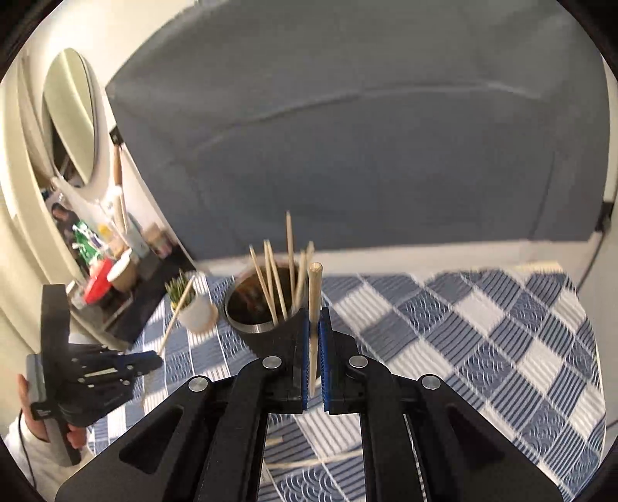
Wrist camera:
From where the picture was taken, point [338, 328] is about 0.378 m away.
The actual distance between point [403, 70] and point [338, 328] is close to 0.421 m.
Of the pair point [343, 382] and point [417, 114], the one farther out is point [417, 114].
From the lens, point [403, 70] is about 0.246 m away.
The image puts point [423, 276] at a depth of 0.401 m.
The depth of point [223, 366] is 0.372 m.
